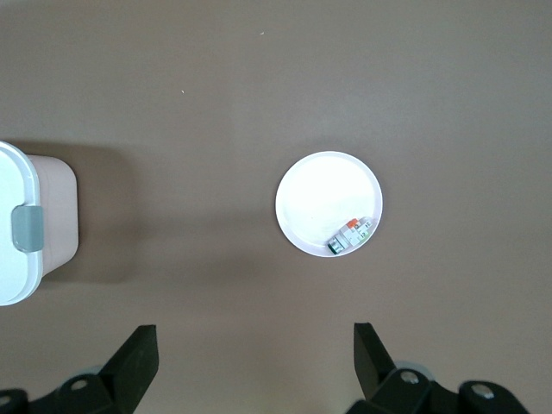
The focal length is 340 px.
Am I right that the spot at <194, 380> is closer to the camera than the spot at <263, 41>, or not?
No
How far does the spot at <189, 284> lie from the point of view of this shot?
Approximately 63 centimeters
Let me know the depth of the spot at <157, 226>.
Approximately 61 centimeters
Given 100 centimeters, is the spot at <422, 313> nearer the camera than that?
Yes
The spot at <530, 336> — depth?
Approximately 61 centimeters
